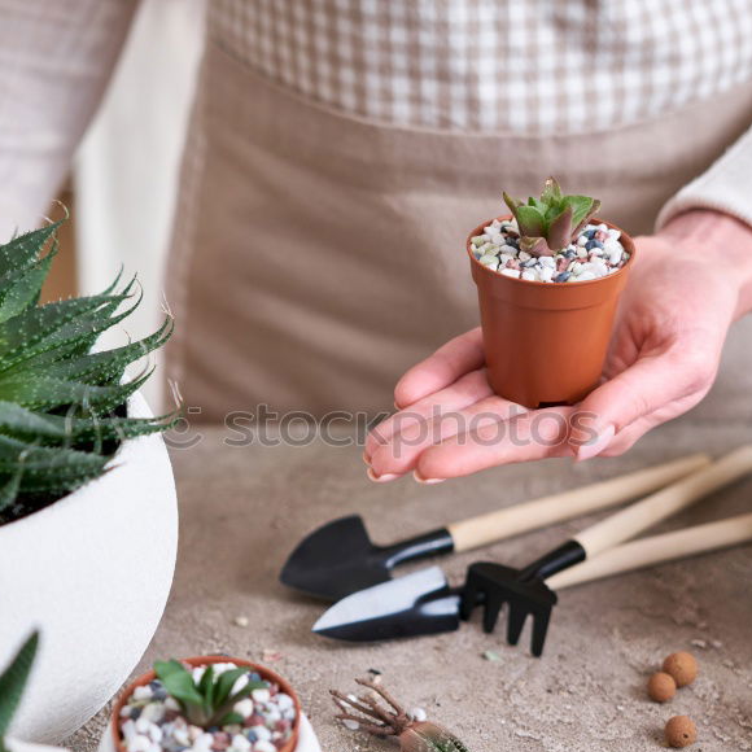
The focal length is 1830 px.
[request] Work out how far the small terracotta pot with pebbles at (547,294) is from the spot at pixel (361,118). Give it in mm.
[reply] 256 millimeters
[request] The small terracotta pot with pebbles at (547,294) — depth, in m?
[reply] 0.714 meters
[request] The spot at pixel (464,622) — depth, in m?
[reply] 0.750 meters
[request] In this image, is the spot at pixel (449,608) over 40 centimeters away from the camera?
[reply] yes
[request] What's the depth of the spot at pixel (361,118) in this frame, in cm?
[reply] 93.4 centimeters
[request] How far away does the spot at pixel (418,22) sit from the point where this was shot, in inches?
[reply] 35.4 inches
